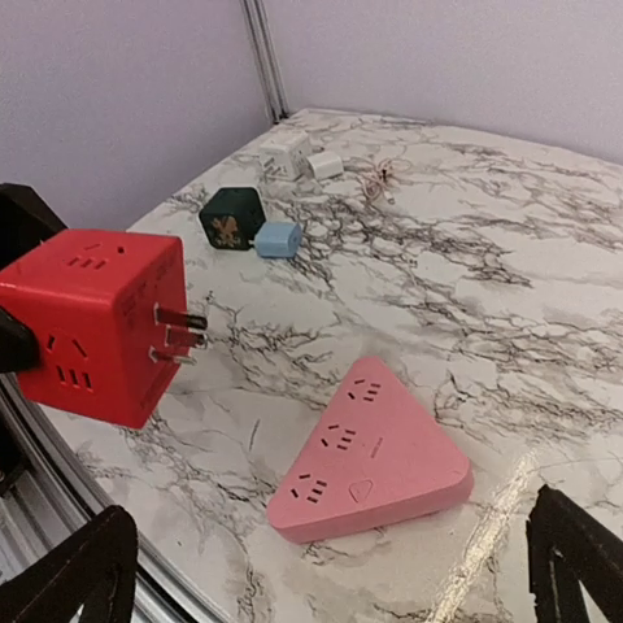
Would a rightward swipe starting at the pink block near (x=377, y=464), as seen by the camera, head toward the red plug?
No.
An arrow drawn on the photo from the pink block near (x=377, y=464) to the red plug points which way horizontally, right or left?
Left.
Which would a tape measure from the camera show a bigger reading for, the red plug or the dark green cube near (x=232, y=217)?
The dark green cube.
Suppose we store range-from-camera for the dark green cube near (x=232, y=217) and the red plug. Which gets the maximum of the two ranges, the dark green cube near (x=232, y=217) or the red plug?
The dark green cube.
